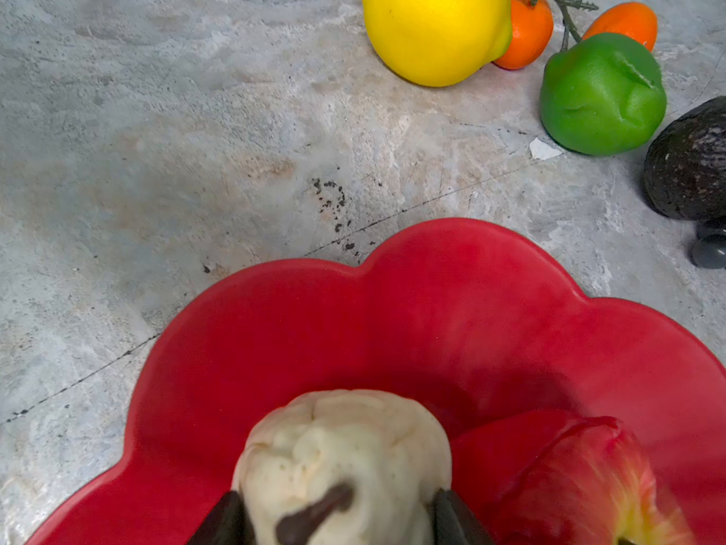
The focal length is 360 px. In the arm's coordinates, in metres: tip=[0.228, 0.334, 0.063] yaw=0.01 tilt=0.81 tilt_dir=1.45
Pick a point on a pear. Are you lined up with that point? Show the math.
Pear: pixel (342, 449)
Where the gripper would land if lowered straight down: (333, 510)
Error right in the picture ≈ -0.001 m
Error up in the picture ≈ 0.014 m
Picture right, in the arm's axes = (cos(yaw), sin(yaw)) = (cos(0.01), sin(0.01)) = (1.000, 0.010)
Picture up, in the arm's axes = (-sin(yaw), cos(yaw)) = (-0.010, 1.000)
Move = error right · picture right + error up · picture up = -0.001 · (1.000, 0.010) + 0.014 · (-0.010, 1.000) = (-0.001, 0.014) m
New position = tip + move = (0.228, 0.334) + (-0.001, 0.014) = (0.227, 0.348) m
Distance to move = √((-0.001)² + 0.014²) = 0.014 m
Lined up (within 0.02 m)? 0.014 < 0.02, so yes
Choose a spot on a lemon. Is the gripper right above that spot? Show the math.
Lemon: pixel (430, 32)
Where the gripper would land if lowered straight down: (333, 510)
Error right in the picture ≈ 0.054 m
Error up in the picture ≈ 0.200 m
Picture right, in the arm's axes = (cos(yaw), sin(yaw)) = (cos(0.01), sin(0.01)) = (1.000, 0.010)
Picture up, in the arm's axes = (-sin(yaw), cos(yaw)) = (-0.010, 1.000)
Move = error right · picture right + error up · picture up = 0.054 · (1.000, 0.010) + 0.200 · (-0.010, 1.000) = (0.052, 0.201) m
New position = tip + move = (0.228, 0.334) + (0.052, 0.201) = (0.280, 0.535) m
Distance to move = √(0.052² + 0.201²) = 0.208 m
Lined up (within 0.02 m)? 0.208 ≥ 0.02, so no
